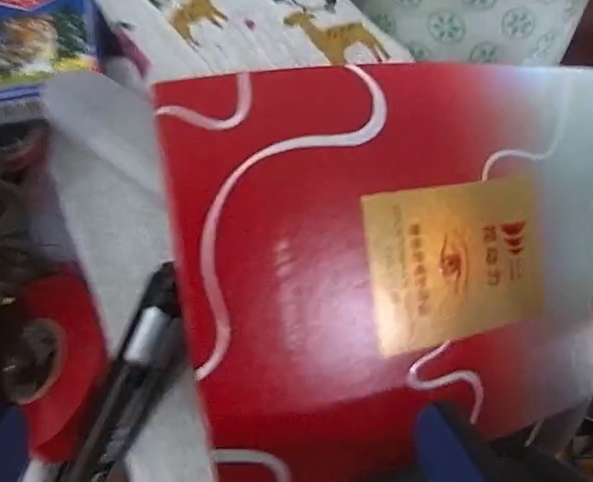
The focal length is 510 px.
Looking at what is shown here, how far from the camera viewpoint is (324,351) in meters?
0.12

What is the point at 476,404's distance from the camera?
0.13m

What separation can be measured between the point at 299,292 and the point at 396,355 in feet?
0.10

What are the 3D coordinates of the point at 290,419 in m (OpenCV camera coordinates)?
(-0.001, 0.041, 0.114)

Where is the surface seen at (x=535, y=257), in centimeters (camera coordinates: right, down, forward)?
(6.6, 0.4, 13.1)

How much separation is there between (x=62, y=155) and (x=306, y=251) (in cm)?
9.8

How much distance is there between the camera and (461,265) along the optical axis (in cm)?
12.5

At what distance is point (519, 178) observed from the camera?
130 millimetres

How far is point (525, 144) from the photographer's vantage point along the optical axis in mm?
131

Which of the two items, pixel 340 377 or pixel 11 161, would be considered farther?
pixel 11 161

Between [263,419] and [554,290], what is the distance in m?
0.09

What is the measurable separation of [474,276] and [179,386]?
8.8 centimetres

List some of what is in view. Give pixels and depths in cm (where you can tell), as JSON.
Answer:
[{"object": "black marker", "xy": [123, 396]}, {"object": "red-and-silver box", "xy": [390, 271], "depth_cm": 12.0}, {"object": "grey insole", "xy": [109, 218], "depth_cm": 15.5}]

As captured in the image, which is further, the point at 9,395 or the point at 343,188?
the point at 9,395

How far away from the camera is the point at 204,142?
0.365ft

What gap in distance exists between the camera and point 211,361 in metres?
0.11

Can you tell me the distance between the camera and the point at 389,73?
12.2 cm
